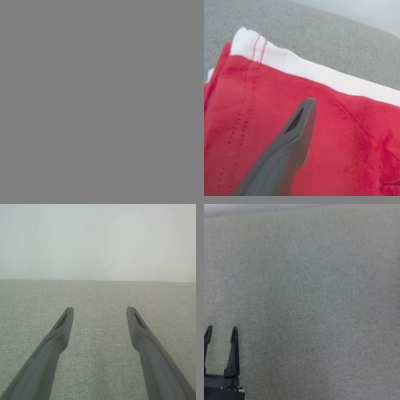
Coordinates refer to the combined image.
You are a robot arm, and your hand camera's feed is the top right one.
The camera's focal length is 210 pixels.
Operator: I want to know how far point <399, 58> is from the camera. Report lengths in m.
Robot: About 0.330 meters.
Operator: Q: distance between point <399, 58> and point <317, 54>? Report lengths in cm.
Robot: Estimated: 15.3 centimeters.
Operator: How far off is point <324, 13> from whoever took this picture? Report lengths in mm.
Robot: Estimated at 340 millimeters.
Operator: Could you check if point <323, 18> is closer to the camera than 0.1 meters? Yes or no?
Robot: No
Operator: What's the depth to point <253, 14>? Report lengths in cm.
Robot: That's 28.3 centimeters.
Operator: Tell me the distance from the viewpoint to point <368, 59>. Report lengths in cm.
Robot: I'd estimate 29.9 centimeters.
